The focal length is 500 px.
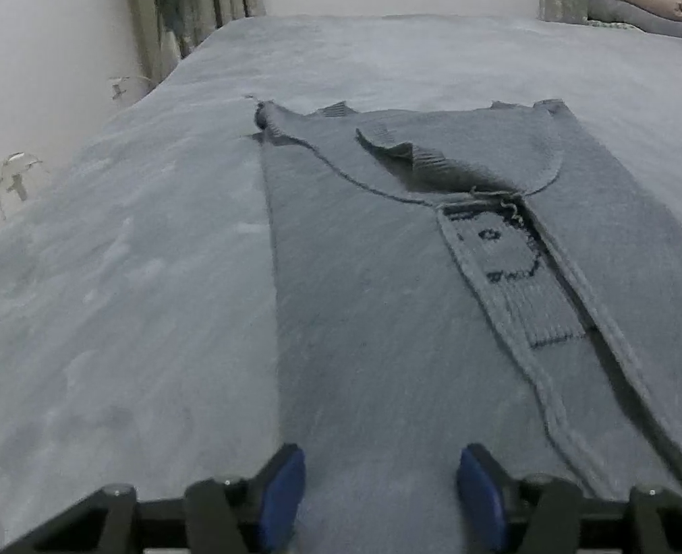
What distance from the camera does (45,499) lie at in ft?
0.460

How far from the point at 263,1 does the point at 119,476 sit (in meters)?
2.442

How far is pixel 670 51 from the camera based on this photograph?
0.980 metres

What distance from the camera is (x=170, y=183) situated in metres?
0.363

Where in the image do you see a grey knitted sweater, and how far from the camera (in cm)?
[406,280], 23.6 cm

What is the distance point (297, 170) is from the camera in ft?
1.145

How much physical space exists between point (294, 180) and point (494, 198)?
0.132m

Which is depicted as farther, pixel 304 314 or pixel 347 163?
pixel 347 163

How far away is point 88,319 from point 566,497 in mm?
228

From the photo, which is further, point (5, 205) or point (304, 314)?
point (5, 205)

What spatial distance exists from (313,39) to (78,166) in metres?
0.649

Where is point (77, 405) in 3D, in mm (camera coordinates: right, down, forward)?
(-109, 49, 180)

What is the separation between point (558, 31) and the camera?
3.435ft

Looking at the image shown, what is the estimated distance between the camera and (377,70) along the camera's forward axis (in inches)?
25.39

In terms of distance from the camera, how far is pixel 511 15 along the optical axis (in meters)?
2.174

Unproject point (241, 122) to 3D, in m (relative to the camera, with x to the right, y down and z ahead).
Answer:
(-0.099, -0.152, 0.473)

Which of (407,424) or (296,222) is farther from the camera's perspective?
(296,222)

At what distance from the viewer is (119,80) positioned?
72.50 inches

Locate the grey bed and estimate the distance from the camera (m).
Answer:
(68, 315), 0.234 m
